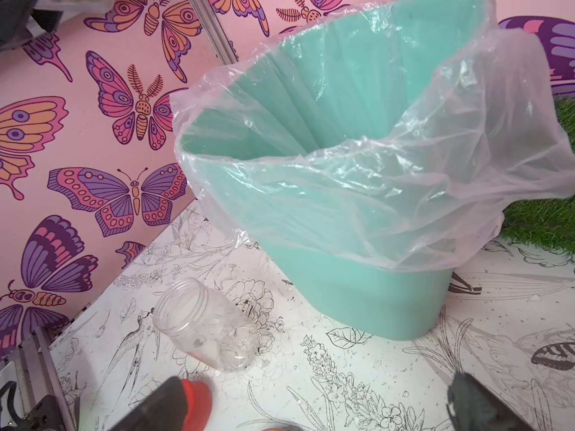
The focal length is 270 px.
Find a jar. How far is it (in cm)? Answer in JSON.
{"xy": [196, 316], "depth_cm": 29.1}
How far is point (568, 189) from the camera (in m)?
0.125
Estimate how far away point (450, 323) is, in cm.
31.5
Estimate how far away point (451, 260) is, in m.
0.195
